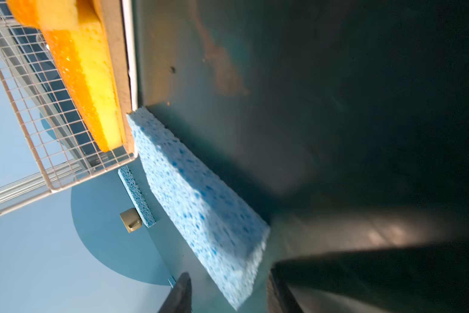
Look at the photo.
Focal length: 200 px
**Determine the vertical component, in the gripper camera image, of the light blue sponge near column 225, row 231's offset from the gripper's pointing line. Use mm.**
up 26 mm

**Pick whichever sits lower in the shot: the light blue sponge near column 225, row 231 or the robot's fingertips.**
the robot's fingertips

